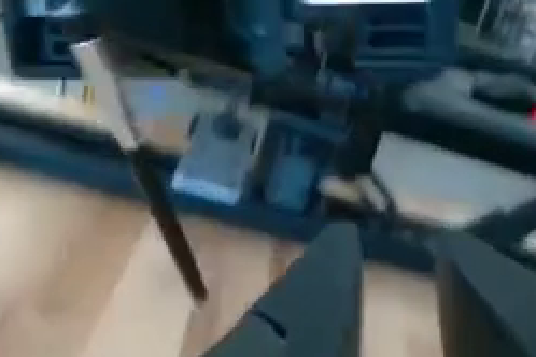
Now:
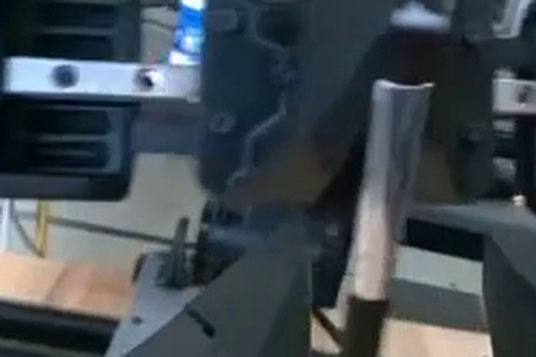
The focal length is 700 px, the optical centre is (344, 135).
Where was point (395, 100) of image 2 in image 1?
moved
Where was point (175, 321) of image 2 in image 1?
on the gripper
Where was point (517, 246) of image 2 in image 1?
on the gripper
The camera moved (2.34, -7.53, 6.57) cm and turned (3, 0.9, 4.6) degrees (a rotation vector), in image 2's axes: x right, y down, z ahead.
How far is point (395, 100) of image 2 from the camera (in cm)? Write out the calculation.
Same point in image 1: it moved, so can't triangulate
Estimated depth ≈ 12.2 cm
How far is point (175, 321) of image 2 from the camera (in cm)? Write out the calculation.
Same point in image 1: it moves with the camera, so can't triangulate
Estimated depth ≈ 7.3 cm
